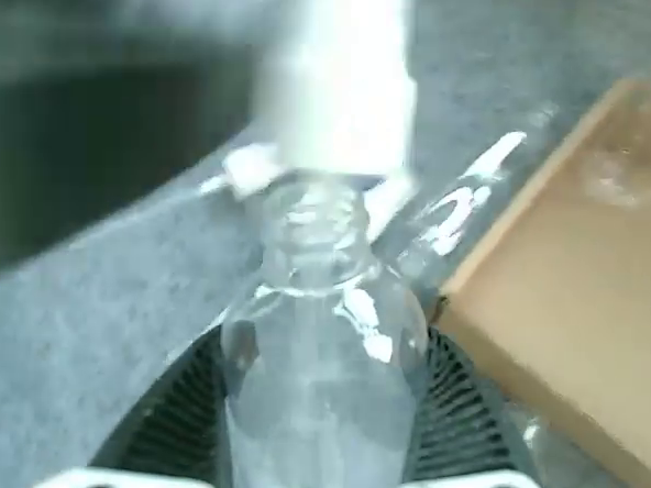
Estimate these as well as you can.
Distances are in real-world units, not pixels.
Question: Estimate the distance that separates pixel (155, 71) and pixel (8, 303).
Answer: I get 0.205 m.

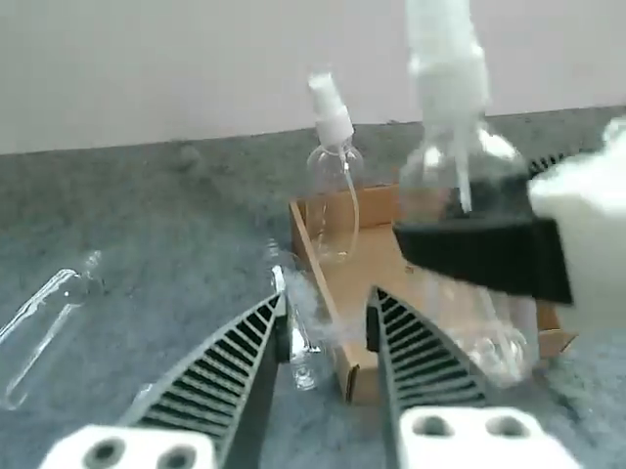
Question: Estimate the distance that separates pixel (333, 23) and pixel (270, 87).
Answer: I get 0.086 m.

